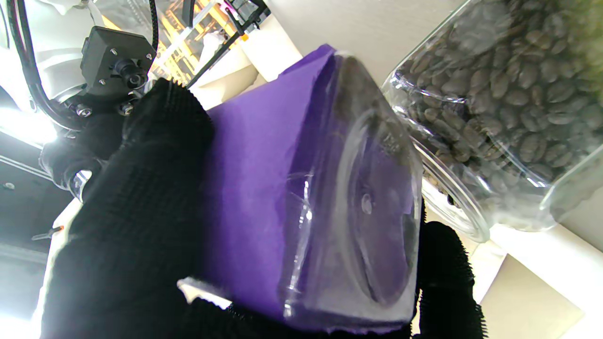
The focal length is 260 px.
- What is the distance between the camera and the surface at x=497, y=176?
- 4.2 inches
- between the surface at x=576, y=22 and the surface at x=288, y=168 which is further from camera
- The surface at x=576, y=22
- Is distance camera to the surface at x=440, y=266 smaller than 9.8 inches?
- Yes
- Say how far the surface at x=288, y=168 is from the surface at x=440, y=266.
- 3.4 inches
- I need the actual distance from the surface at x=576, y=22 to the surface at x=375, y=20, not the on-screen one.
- 12.6 inches
